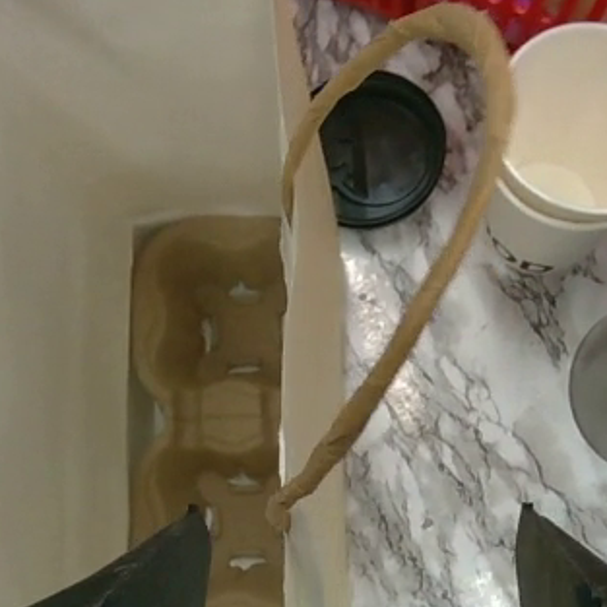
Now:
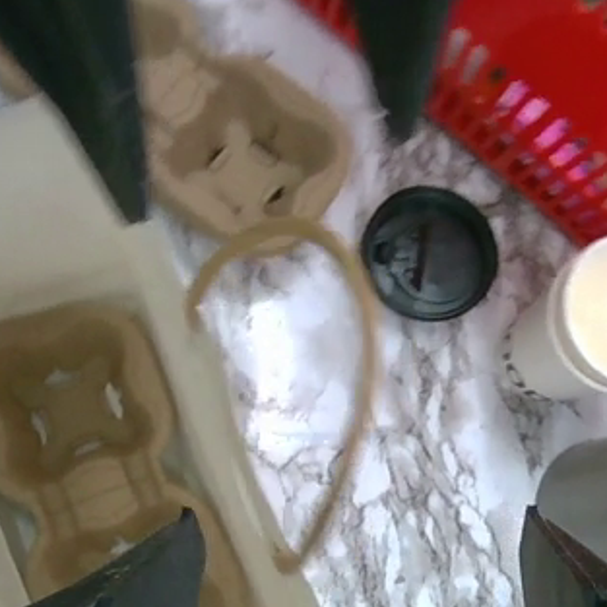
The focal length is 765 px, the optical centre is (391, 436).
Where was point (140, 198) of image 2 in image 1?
moved
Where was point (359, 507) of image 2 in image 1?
[361, 454]
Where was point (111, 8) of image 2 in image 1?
moved
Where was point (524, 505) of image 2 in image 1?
[554, 408]
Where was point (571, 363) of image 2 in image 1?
[523, 215]
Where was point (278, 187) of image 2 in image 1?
hidden
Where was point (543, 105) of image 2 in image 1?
out of view
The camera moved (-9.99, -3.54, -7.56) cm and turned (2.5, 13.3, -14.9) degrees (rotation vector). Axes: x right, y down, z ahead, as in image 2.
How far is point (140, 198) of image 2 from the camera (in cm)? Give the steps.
Same point in image 1: it moved, so can't triangulate
Estimated depth ~ 17.7 cm
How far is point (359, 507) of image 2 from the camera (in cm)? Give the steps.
Same point in image 1: (361, 454)
Lens distortion: small
With the camera's turn undone = (361, 454) rotated by (-2.5, -13.3, 14.9) degrees = (172, 456)
Parallax in x = 172 - 359 = -187 px
Pixels from centre = 172 - 391 = -219 px
Depth = (focal length * move right - pixels from centre * move ahead) / parallax = (765 * (-9.99) - (-219) * (-7.56)) / (-187) = (-7642.35 - 1655.64) / (-187) = -9297.99 / (-187) = 49.7 cm
